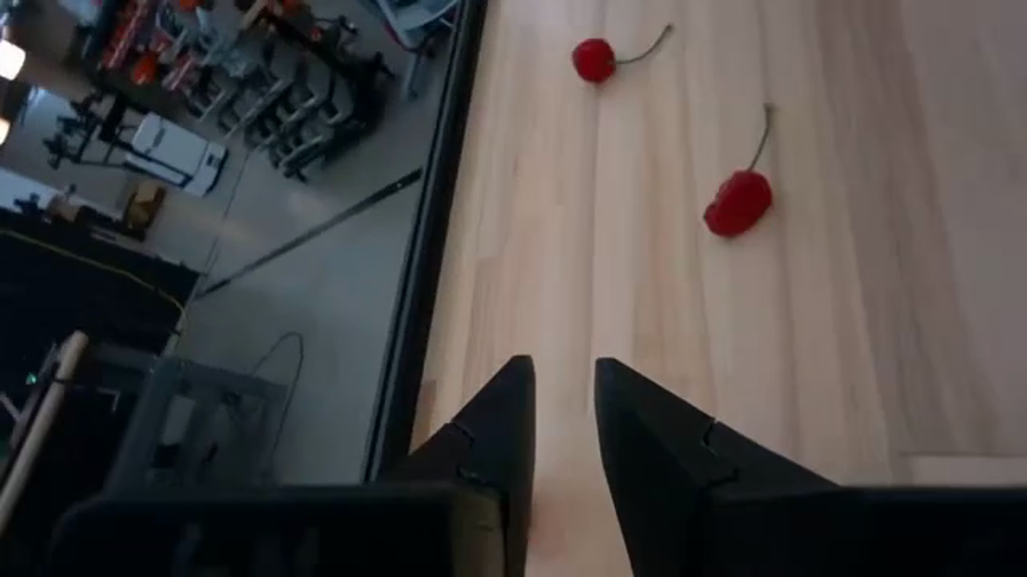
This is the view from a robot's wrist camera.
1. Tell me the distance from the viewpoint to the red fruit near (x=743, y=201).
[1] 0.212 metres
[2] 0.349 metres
1
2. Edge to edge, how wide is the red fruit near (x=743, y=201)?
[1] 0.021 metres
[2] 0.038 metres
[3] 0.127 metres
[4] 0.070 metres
1
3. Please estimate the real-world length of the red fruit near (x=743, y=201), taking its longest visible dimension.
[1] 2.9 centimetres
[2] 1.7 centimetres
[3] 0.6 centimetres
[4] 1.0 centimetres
1
